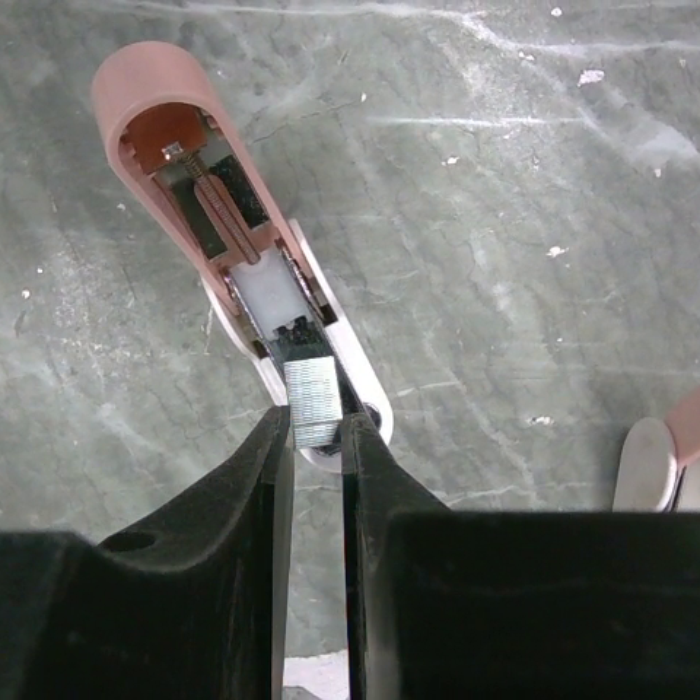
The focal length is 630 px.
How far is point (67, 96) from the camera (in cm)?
17.2
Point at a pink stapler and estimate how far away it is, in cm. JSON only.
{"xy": [178, 156], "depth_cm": 12.0}
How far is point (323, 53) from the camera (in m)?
0.17
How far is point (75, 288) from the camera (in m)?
0.17
